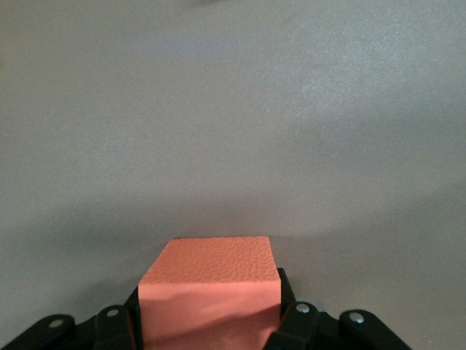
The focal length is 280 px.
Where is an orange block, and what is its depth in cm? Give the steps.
Location: (209, 292)
Edges: (139, 295), (279, 292)
Size in the image = √((279 − 139)² + (295 − 292)²) = 140 px
Physical size ≈ 6.0 cm
Distance = focal length × physical size / size in the image = 280 × 6.0 / 140 = 12.0 cm
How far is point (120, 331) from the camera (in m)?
0.10
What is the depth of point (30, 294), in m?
0.19
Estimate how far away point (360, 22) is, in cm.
15.9
